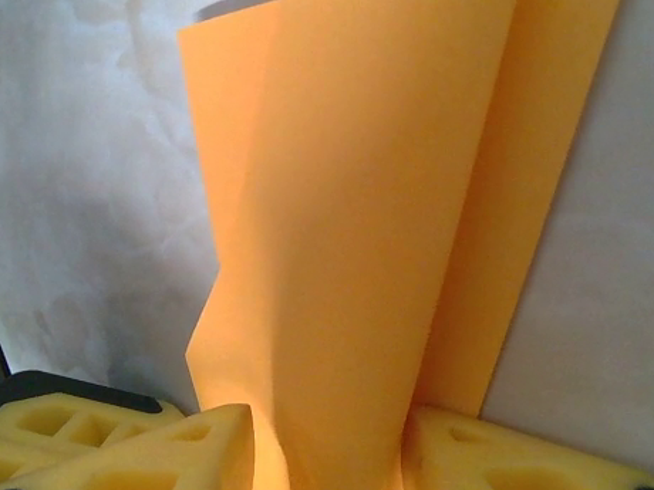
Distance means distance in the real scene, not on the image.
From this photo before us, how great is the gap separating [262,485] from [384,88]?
74 mm

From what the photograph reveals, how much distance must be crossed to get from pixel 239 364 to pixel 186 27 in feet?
0.212

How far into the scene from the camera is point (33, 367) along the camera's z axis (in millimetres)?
208

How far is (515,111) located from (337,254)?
0.030 m

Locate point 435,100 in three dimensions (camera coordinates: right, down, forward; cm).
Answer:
(1.3, -1.7, 6.6)

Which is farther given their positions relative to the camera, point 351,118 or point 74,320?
point 74,320

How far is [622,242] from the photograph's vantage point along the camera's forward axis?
65 mm

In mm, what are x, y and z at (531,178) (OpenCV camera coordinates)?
(26, -8, 70)

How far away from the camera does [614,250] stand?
66mm

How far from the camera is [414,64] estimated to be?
0.217 ft

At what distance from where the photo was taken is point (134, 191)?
134 mm

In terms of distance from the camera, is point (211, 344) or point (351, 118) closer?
point (351, 118)

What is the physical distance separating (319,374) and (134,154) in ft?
0.246

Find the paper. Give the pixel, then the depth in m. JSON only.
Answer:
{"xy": [380, 232], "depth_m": 0.074}

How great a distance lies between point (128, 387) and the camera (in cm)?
16.0

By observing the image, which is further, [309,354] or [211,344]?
[211,344]

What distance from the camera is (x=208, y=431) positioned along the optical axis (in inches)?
3.24

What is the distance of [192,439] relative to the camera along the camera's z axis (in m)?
0.080
